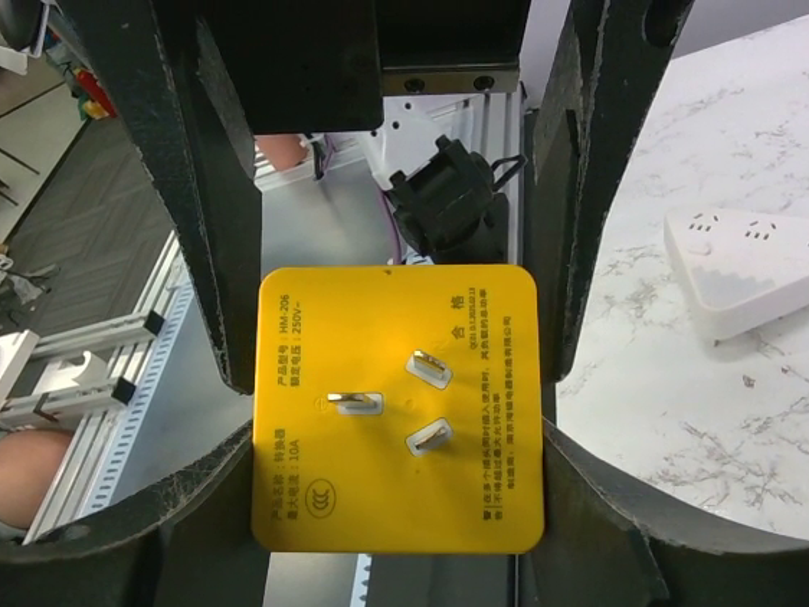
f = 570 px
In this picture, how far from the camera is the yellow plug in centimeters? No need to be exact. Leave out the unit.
11
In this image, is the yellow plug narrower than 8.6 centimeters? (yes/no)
yes
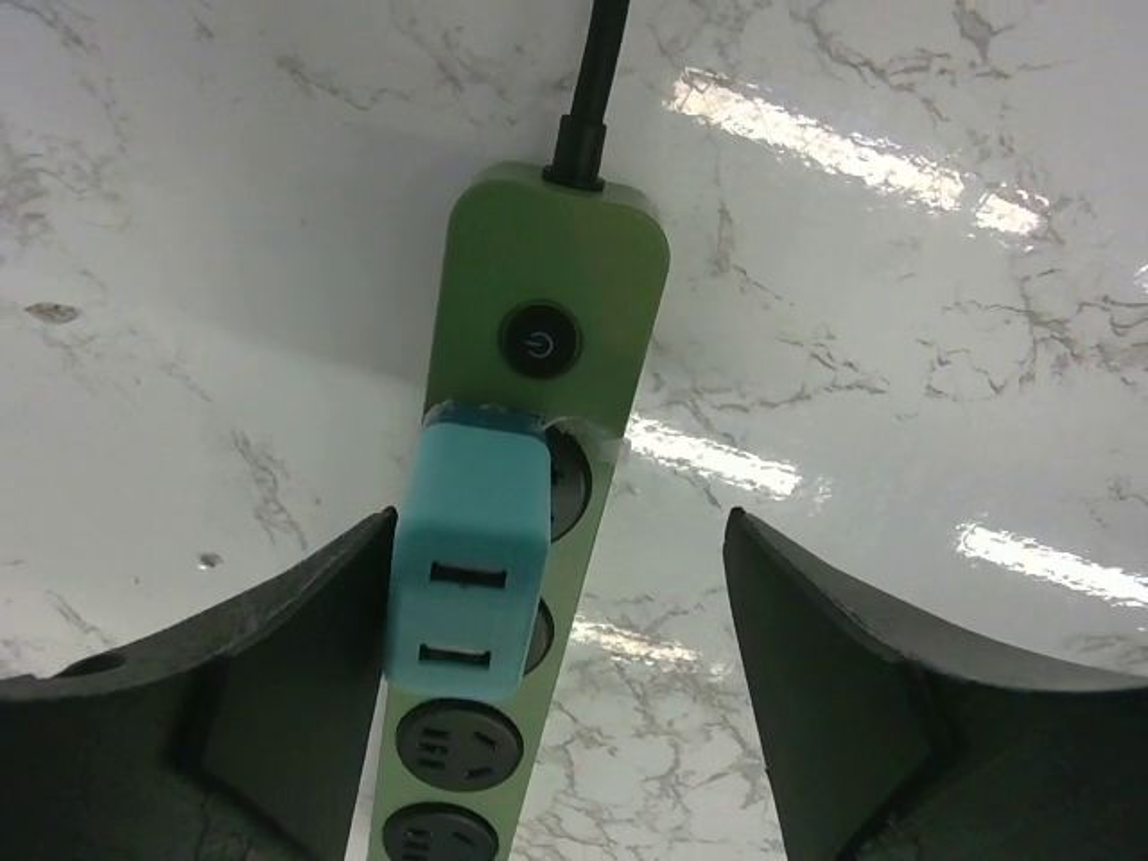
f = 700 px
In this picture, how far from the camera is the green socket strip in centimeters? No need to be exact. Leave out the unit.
14
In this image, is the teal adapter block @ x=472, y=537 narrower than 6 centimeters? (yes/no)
yes
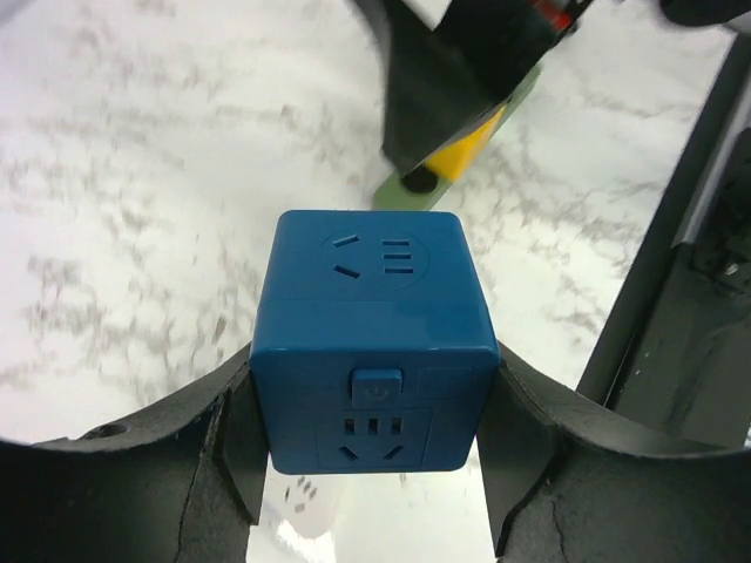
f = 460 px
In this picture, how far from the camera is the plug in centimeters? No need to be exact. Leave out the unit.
10
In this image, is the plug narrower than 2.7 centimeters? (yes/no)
no
